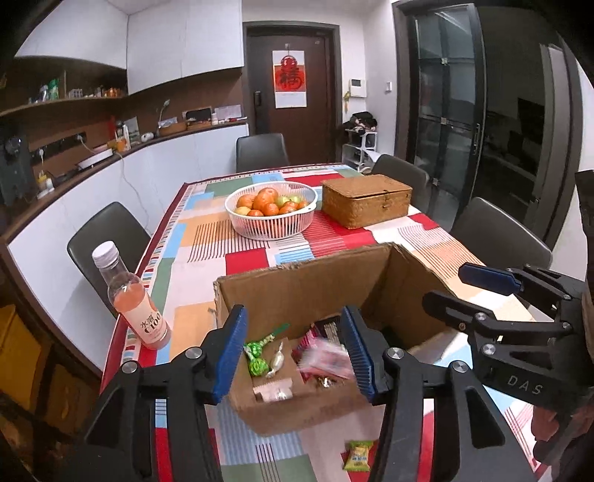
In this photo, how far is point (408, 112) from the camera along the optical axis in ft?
4.96

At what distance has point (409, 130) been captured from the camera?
1603 millimetres

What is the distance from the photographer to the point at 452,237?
547 millimetres

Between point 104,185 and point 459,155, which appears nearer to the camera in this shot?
point 104,185

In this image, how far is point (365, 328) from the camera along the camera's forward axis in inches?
3.57

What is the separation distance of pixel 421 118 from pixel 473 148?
61.4cm

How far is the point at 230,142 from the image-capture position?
5.642 feet

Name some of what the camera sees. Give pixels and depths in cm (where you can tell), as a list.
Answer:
- silver-wrapped sweet (276, 360): 29.6 cm
- blurred pink packet (325, 357)
- wicker box (366, 200): 56.4 cm
- small yellow-green snack (357, 454)
- white fruit basket (271, 211): 55.2 cm
- open cardboard box (304, 281): 27.3 cm

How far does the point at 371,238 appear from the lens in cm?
56.1

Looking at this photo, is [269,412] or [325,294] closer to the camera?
[269,412]

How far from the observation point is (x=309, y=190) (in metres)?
0.66

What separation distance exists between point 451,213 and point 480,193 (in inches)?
12.75

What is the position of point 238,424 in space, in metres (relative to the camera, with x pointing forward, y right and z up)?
(0.228, -0.073, -0.224)

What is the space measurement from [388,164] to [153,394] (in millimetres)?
1078

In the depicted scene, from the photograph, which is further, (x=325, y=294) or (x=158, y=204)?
(x=158, y=204)

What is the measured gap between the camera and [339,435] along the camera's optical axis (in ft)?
0.70

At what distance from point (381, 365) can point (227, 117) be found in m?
2.22

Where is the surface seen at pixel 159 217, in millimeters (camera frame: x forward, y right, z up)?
(1723, -1180, 303)
